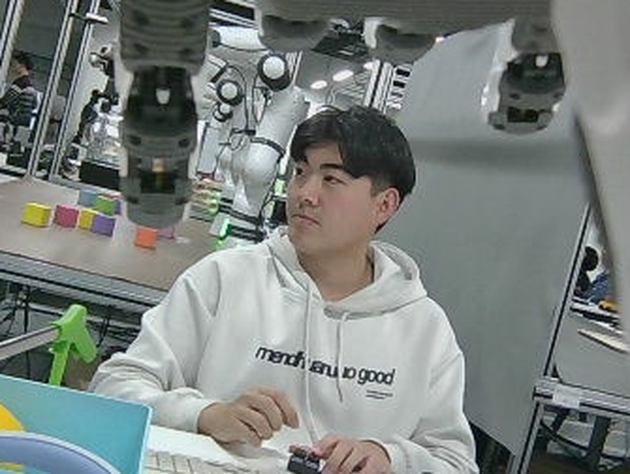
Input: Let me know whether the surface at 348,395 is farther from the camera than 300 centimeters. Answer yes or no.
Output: no
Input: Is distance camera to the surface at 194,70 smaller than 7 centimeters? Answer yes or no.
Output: no
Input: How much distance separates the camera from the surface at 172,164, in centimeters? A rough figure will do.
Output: About 18 centimeters.
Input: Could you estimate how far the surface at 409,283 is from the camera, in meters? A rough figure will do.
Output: It's 1.54 meters away.
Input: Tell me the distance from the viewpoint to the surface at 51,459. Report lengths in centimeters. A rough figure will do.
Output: Estimated at 67 centimeters.
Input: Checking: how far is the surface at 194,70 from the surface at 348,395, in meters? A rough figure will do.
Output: 1.29 meters or so.
